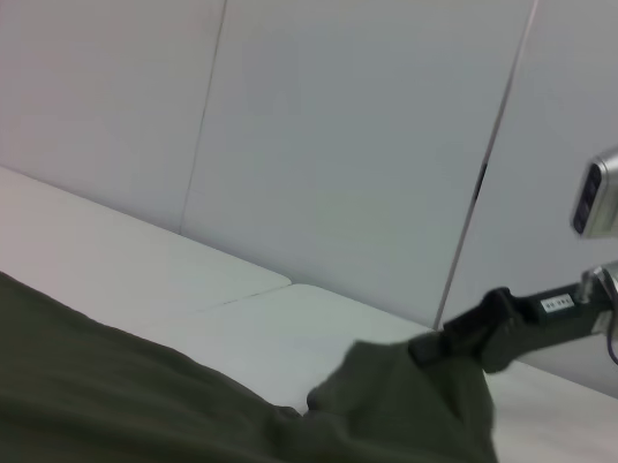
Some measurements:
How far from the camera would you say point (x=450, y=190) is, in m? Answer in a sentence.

From where the picture was taken, point (x=450, y=190) is about 0.84m away.

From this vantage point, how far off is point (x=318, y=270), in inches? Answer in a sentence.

Relative to the camera, point (x=318, y=270) sits at a depth of 36in.

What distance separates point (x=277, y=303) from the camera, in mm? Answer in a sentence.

The distance from the camera to point (x=277, y=303) is 789mm.

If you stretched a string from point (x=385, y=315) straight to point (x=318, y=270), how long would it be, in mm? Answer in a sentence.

The estimated distance from point (x=318, y=270) to point (x=385, y=315) is 116mm.

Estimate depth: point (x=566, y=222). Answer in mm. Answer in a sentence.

The distance between the lens and point (x=566, y=222) is 788mm.

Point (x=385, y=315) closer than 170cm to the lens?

yep

